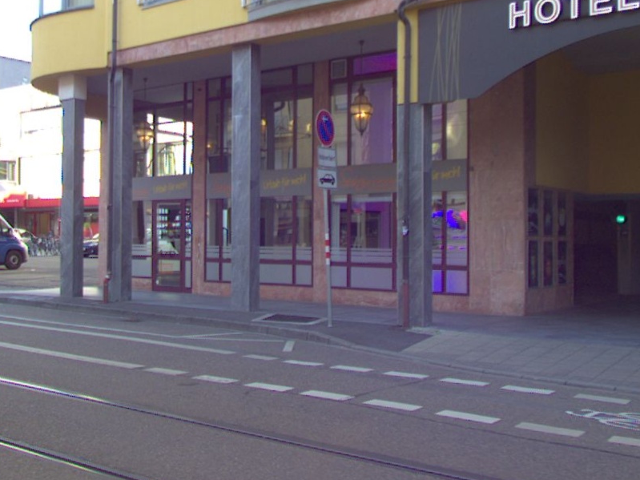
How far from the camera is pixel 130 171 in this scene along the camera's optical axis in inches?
665

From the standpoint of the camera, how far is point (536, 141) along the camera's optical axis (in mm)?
15370

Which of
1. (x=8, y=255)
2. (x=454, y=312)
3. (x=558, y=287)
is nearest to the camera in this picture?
(x=454, y=312)

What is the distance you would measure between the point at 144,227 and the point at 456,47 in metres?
12.1

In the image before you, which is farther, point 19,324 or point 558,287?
point 558,287

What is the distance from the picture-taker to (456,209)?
17.7m

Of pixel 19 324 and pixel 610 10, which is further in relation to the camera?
pixel 19 324

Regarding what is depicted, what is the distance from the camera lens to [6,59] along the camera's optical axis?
54.4 m

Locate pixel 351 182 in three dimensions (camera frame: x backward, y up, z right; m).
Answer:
(-16.77, 1.18, 0.61)

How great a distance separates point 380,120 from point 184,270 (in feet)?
30.7

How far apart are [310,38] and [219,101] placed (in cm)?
406

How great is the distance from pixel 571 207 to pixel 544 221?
5.72ft

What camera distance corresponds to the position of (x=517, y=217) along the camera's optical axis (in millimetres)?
14912

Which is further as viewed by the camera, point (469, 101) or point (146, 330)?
point (469, 101)

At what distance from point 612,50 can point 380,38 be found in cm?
491

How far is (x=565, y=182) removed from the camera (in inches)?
664

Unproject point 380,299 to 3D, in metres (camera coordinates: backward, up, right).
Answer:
(-16.43, -1.15, 1.17)

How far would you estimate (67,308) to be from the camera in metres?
16.6

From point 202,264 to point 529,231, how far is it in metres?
7.78

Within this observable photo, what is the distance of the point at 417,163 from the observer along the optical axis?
42.3ft

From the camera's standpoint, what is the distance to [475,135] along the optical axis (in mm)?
15325

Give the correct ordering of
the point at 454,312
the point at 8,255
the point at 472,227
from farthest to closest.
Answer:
the point at 8,255 → the point at 472,227 → the point at 454,312

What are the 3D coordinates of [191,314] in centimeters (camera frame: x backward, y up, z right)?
(-1484, -135, -242)
